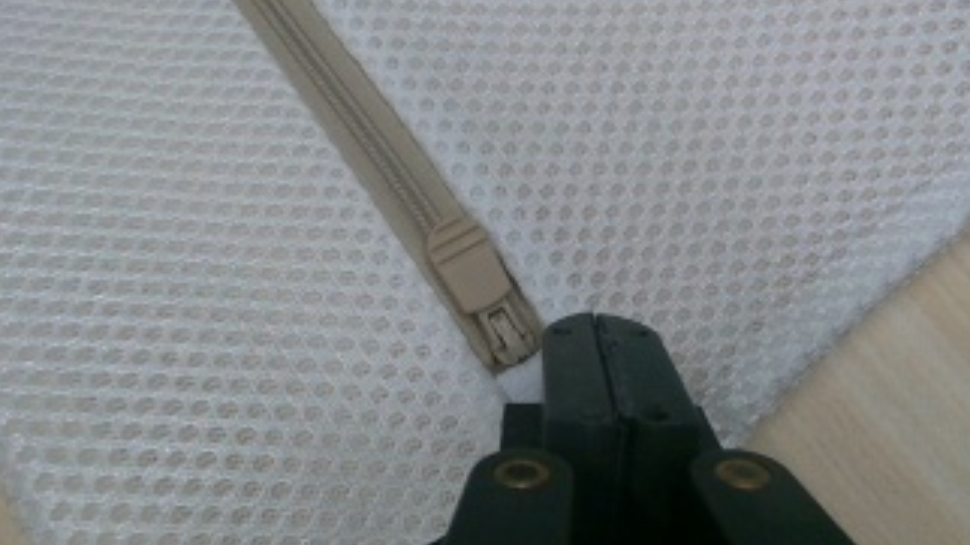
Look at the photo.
the zipper slider at (480,284) width estimate: 1.1 centimeters
camera range to the zipper slider at (480,284): 11.9 centimeters
the zipper tape distance from lens: 12.1 centimeters
